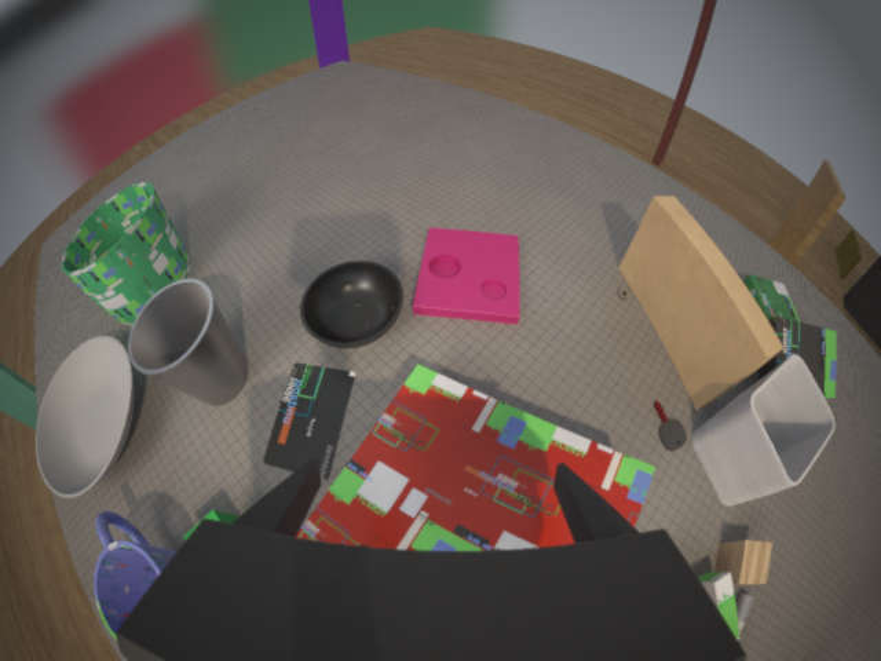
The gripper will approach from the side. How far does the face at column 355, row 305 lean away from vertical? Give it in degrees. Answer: 90°
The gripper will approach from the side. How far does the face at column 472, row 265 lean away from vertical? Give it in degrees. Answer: 90°
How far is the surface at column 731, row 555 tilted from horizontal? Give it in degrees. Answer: 90°
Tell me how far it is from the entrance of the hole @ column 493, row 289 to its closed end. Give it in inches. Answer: 0.2 in
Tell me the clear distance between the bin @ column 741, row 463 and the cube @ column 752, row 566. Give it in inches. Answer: 1.3 in
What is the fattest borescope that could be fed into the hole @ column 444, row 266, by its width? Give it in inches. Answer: 1.1 in
